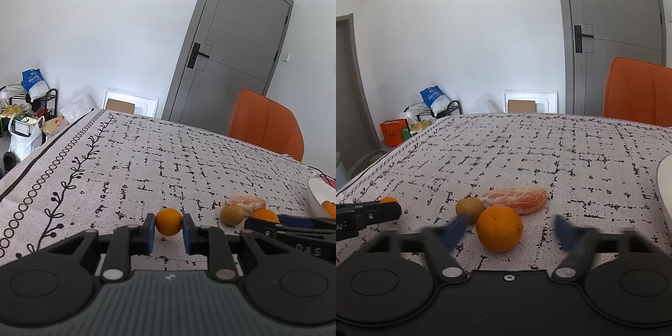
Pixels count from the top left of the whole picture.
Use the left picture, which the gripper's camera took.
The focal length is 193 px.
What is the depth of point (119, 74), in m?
1.429
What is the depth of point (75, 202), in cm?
17.5
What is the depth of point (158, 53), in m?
1.358
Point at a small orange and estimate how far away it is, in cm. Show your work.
Position in the image: (168, 221)
Edges: (168, 207), (168, 236)
Apparent size = 236 − 207 = 29 px
Physical size ≈ 2.2 cm
Depth = focal length × physical size ÷ apparent size = 193 × 2.2 ÷ 29 = 14.6 cm
